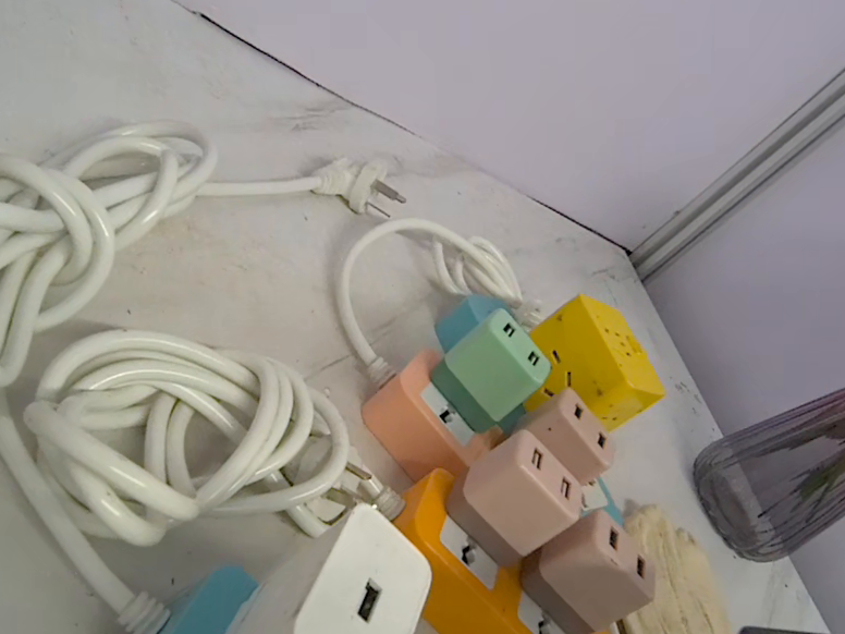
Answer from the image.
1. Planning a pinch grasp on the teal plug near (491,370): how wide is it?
5.0 cm.
